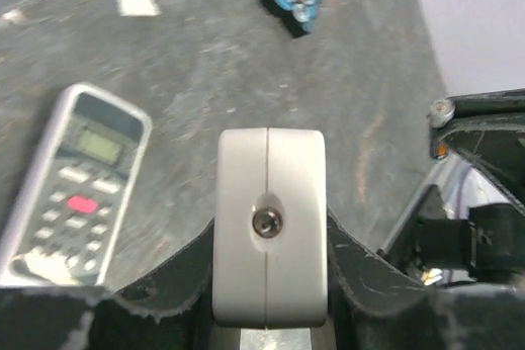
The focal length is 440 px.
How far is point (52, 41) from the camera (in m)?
0.248
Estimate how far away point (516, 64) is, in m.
0.676
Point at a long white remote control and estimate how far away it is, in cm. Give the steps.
Position in the image: (55, 251)
Edges: (25, 180), (123, 218)
Span in the image = sqrt((123 - 25)^2 + (218 - 180)^2) = 105 px
Actual span: about 5.4 cm
Distance = focal length * actual span / span in the image = 440 * 5.4 / 105 = 22.6 cm
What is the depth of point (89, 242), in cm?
23.4
